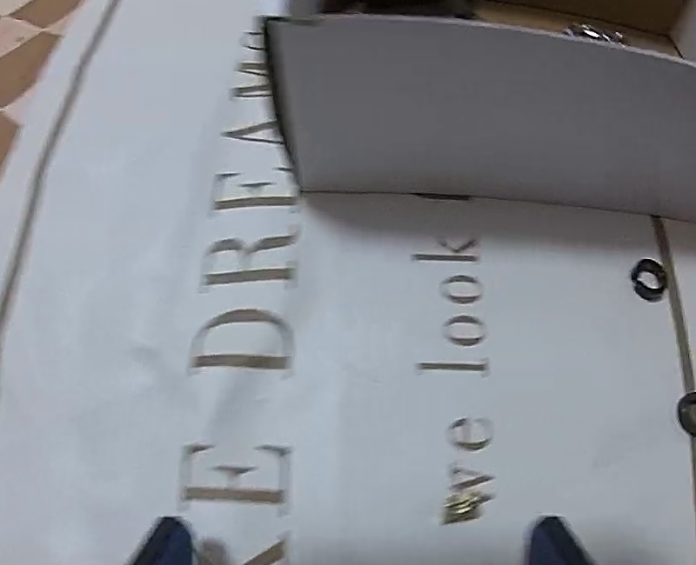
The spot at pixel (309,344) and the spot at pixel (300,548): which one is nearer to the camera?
spot at pixel (300,548)

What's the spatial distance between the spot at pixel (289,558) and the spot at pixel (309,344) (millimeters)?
58

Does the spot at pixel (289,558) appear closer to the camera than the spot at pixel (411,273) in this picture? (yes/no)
Yes.

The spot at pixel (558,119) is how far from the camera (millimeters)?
130

